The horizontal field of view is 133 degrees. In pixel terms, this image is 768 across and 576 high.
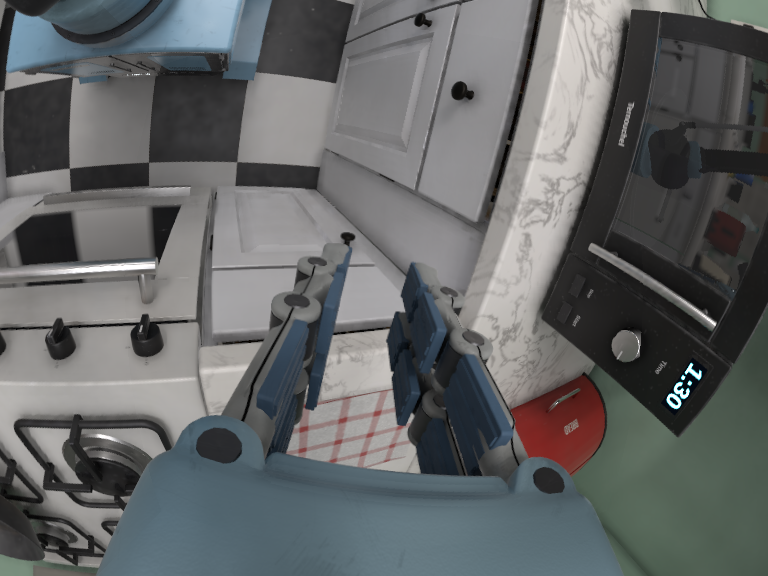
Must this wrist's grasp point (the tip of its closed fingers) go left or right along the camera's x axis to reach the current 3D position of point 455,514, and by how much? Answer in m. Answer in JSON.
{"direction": "right", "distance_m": 0.017}

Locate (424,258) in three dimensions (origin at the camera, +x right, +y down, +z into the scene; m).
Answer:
(0.071, -0.052, 0.577)

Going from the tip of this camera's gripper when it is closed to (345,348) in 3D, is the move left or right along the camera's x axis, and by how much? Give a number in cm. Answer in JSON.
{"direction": "left", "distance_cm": 3.5}

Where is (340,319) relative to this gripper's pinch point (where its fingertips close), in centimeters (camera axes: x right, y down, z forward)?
(-5.0, 2.8, 27.5)

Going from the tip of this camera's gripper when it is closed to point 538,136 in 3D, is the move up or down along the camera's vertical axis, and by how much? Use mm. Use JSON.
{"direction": "up", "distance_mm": 177}

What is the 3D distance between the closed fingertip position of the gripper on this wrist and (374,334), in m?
0.237

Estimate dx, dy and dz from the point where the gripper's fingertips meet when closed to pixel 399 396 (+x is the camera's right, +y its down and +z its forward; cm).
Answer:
(1.2, 3.0, -2.2)

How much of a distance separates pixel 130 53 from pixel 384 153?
51.7 centimetres

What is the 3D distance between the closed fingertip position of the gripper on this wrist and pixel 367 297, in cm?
34.0

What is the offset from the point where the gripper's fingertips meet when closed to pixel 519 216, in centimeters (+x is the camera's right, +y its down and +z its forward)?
(16.1, -9.4, 20.0)

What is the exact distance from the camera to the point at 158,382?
26.5cm

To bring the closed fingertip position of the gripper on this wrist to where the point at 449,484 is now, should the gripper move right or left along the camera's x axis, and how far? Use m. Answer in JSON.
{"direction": "right", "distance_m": 0.018}

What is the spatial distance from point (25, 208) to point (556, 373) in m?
1.509

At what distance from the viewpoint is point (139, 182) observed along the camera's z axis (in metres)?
0.828

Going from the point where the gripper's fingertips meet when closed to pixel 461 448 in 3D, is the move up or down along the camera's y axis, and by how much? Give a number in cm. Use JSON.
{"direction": "down", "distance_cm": 3.0}

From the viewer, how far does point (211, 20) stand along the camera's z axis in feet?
1.030

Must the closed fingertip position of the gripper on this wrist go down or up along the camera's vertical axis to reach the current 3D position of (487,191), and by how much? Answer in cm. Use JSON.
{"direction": "up", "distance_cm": 14.2}

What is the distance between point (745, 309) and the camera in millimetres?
193

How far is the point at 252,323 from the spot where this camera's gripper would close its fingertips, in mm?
274

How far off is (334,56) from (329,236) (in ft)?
2.307
